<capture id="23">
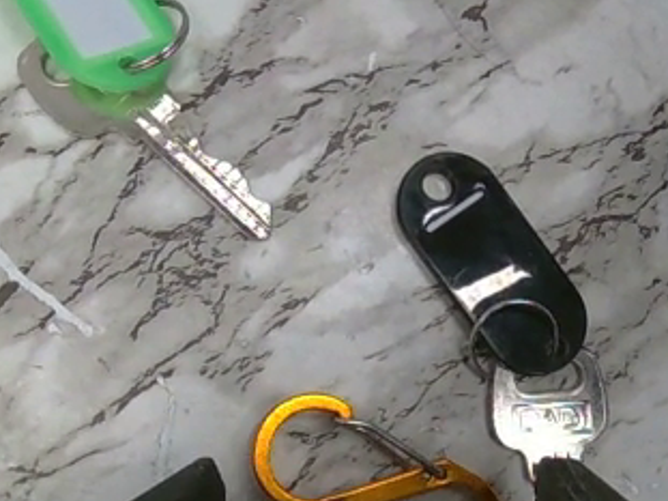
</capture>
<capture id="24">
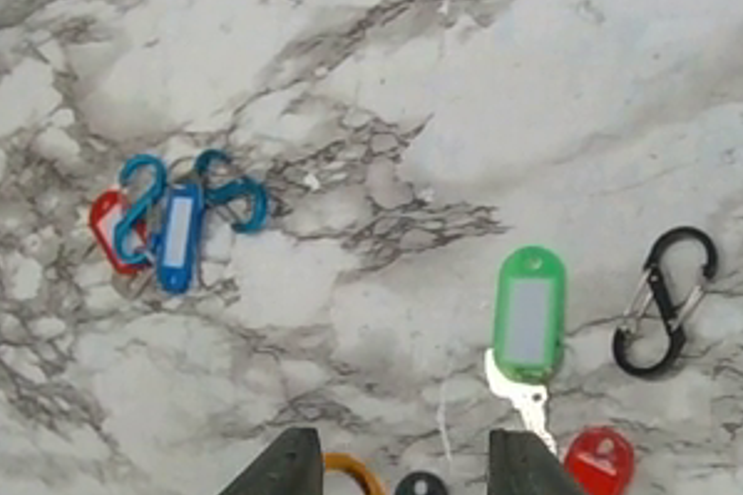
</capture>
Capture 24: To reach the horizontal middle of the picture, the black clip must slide left.
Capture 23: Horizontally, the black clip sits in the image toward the right.
